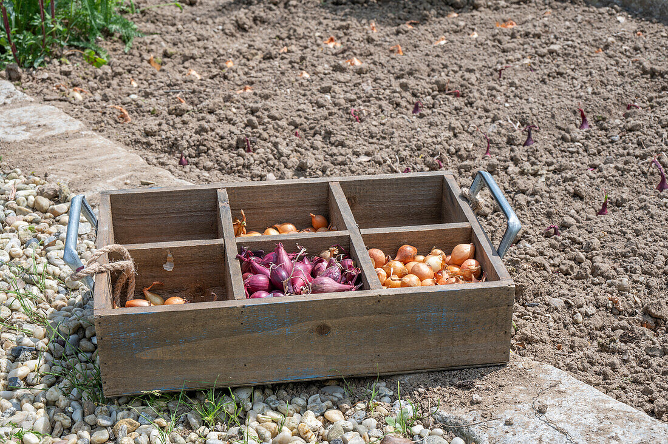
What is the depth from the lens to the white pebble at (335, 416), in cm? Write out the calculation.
Edge pixels: (324, 416), (343, 416)
True size parallel to the image plane ≈ 7.4 cm
Apparent size = 343 − 324 = 19 px
Focal length ≈ 680 px
Depth = focal length × true size / apparent size = 680 × 7.4 / 19 = 264.8 cm
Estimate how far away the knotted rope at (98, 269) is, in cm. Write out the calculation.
Edge pixels: (85, 267), (133, 298)
True size parallel to the image plane ≈ 22.5 cm
Apparent size = √((133 − 85)² + (298 − 267)²) = 57 px
Depth = focal length × true size / apparent size = 680 × 22.5 / 57 = 268.4 cm
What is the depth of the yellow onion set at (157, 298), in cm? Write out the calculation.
Edge pixels: (125, 305), (186, 301)
True size parallel to the image plane ≈ 25.7 cm
Apparent size = √((186 − 125)² + (305 − 301)²) = 61 px
Depth = focal length × true size / apparent size = 680 × 25.7 / 61 = 286.5 cm
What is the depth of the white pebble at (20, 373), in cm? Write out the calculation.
Edge pixels: (7, 377), (30, 370)
True size parallel to the image plane ≈ 9.7 cm
Apparent size = √((30 − 7)² + (377 − 370)²) = 24 px
Depth = focal length × true size / apparent size = 680 × 9.7 / 24 = 274.8 cm
